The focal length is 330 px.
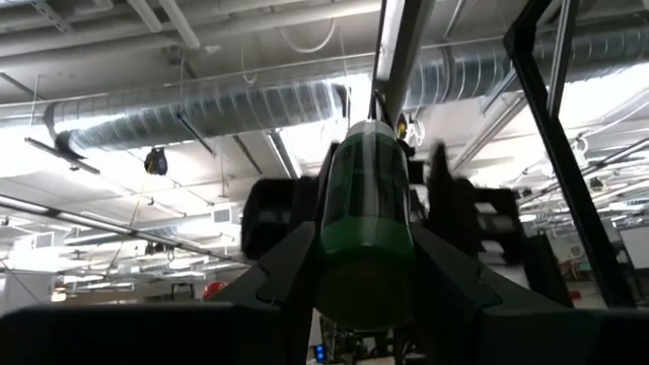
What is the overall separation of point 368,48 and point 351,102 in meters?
0.455

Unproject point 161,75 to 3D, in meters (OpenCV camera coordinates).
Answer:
(-1.357, -0.906, 2.680)

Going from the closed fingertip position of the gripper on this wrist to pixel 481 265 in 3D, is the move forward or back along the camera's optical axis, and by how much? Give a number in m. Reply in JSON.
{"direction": "back", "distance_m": 0.035}

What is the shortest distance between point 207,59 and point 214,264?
3.824m

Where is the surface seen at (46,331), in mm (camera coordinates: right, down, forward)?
(-30, 15, 35)

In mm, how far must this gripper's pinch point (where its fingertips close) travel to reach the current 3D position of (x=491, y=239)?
146

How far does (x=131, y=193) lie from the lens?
421.0 centimetres

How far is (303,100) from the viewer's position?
2.702m

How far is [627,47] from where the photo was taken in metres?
2.319

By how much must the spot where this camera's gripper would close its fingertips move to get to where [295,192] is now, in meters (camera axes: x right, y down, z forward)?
(-0.033, -0.014, 0.136)

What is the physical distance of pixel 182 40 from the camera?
218.9cm

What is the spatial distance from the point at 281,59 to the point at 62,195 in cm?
335.8

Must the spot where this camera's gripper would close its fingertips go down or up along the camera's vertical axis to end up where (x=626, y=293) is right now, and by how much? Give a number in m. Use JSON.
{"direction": "down", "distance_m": 0.191}

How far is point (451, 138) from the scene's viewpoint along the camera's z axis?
3.881 m

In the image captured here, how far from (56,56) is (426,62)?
2665 millimetres

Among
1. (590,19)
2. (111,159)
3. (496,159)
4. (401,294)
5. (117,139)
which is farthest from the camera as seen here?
(496,159)

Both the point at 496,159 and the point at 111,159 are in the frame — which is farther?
the point at 496,159

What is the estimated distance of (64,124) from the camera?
8.580 feet

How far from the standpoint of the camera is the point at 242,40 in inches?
98.13

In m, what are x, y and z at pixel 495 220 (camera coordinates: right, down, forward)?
(0.117, 0.024, 0.228)

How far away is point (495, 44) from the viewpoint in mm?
2403

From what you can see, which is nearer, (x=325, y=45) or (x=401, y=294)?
(x=401, y=294)

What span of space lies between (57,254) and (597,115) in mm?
7049

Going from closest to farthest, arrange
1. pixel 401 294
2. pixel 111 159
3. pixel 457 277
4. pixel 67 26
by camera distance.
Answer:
pixel 457 277
pixel 401 294
pixel 67 26
pixel 111 159

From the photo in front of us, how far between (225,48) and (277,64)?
42.2 centimetres

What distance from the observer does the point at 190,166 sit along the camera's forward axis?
13.046 feet

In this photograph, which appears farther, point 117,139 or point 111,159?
point 111,159
